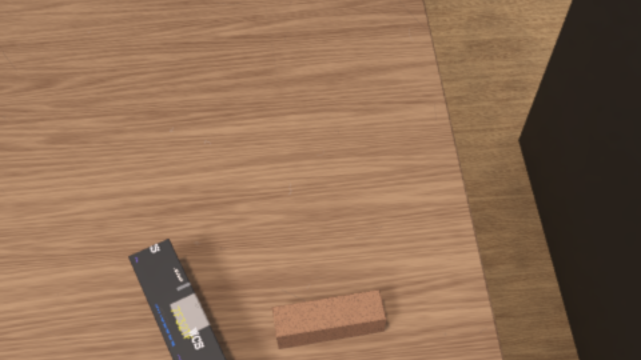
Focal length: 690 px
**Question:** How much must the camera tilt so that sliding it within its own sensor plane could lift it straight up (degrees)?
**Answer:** 57°

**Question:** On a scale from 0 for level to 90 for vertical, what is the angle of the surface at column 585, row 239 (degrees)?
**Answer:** 90°

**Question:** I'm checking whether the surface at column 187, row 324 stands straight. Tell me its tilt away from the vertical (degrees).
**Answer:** 90°

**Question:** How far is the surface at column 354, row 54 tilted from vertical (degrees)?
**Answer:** 90°

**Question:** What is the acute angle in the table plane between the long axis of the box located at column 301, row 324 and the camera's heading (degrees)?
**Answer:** 83°

